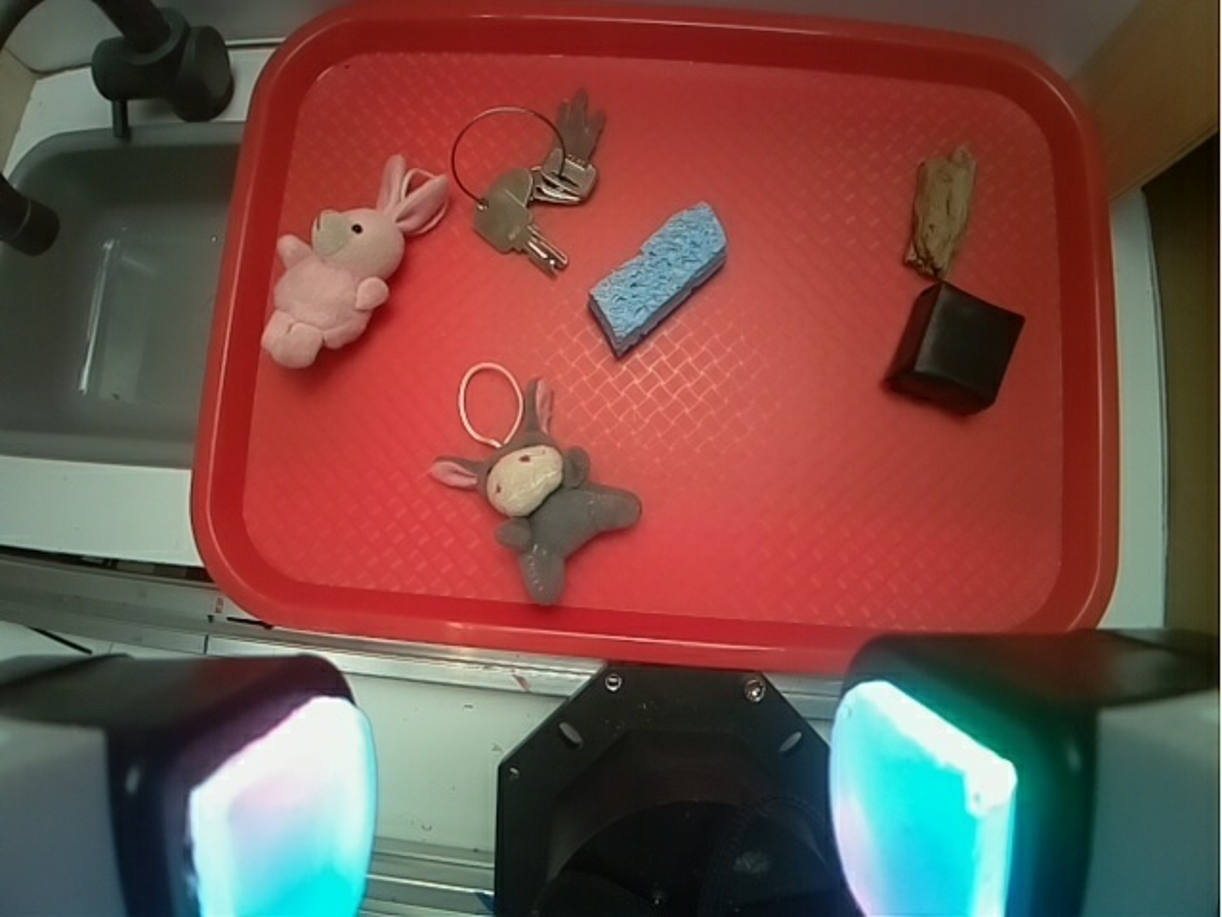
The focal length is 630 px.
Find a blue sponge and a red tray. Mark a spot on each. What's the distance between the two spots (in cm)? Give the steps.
Blue sponge: pixel (659, 276), depth ~ 27.6 cm
Red tray: pixel (1068, 383), depth ~ 28.8 cm
Offset in the image plane ~ 20.5 cm
Depth offset = 28.8 - 27.6 = 1.2 cm
Straight-line distance = sqrt(offset in the image plane**2 + depth offset**2) = sqrt(20.5**2 + 1.2**2) = 20.5 cm
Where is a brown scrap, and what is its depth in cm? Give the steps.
Position in the image: (942, 207)
Opposite edges: (914, 207), (969, 214)
Apparent span = sqrt((969 - 914)**2 + (214 - 207)**2) = 55 px
Physical span ~ 2.5 cm
Depth = focal length * physical span / apparent span = 630 * 2.5 / 55 = 28.6 cm
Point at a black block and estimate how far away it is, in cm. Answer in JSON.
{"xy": [949, 350], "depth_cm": 27.2}
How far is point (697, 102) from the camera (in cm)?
30.8
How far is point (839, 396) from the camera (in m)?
0.29
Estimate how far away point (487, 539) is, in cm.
29.2
